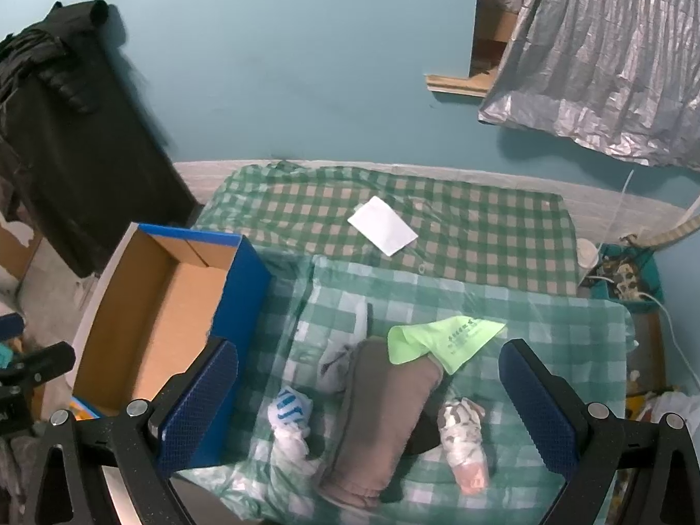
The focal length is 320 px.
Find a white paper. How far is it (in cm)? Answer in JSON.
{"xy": [376, 222], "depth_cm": 92.6}
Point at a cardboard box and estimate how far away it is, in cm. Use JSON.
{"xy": [169, 287], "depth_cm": 48.8}
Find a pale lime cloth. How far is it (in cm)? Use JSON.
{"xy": [453, 338], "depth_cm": 38.5}
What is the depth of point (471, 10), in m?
0.522
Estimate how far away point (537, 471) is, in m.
0.297
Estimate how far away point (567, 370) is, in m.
0.364
